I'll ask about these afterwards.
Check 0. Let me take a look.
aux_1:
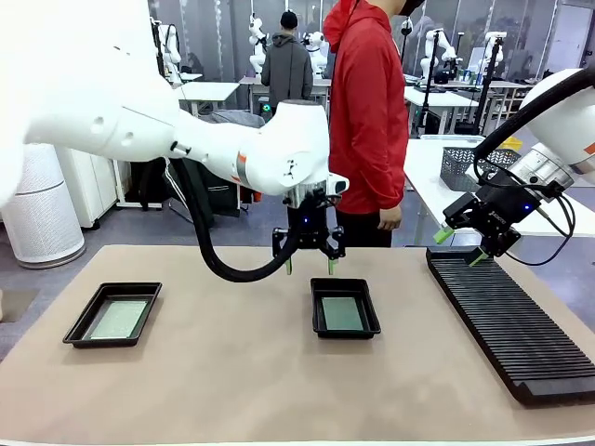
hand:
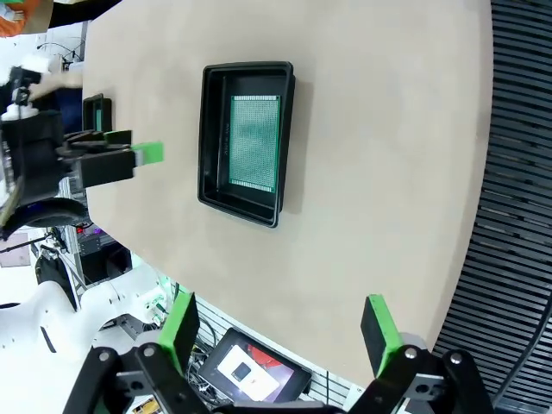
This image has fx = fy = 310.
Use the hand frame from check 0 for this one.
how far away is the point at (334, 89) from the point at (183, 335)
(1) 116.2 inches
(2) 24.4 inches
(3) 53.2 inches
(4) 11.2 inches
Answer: 4
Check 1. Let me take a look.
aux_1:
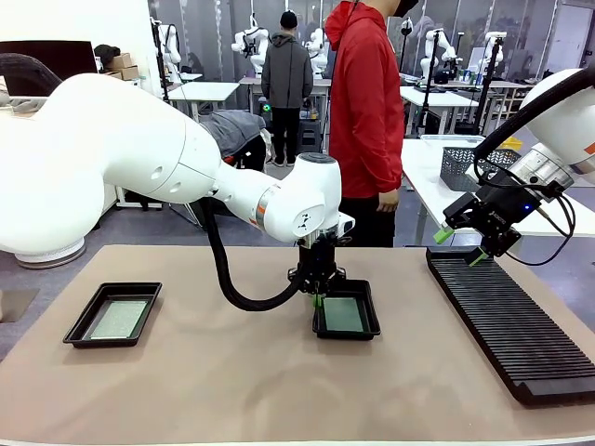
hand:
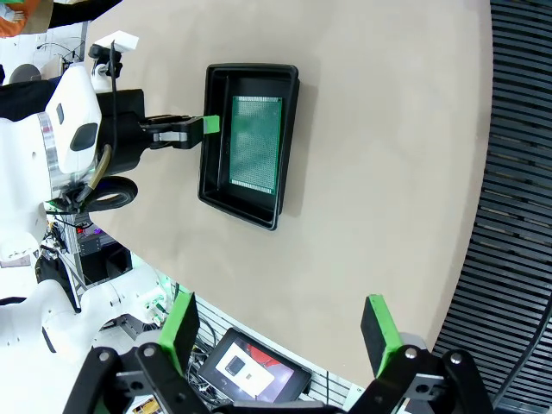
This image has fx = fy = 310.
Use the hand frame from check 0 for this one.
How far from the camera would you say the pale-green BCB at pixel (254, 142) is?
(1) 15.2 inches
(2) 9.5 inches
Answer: 1
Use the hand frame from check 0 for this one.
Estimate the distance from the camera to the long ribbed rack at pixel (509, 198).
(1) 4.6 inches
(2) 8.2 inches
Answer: 2
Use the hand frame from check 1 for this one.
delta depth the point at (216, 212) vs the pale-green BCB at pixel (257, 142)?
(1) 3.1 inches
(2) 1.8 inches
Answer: 1
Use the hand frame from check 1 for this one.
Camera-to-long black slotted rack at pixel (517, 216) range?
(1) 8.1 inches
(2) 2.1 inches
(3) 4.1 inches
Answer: 1
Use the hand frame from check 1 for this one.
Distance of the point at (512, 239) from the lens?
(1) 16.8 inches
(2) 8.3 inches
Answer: 2
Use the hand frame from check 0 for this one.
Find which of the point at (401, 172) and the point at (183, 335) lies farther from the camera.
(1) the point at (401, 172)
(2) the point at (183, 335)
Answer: 1
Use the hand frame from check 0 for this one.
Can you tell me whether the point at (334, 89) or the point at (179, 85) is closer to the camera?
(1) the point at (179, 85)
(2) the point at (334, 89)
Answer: 2
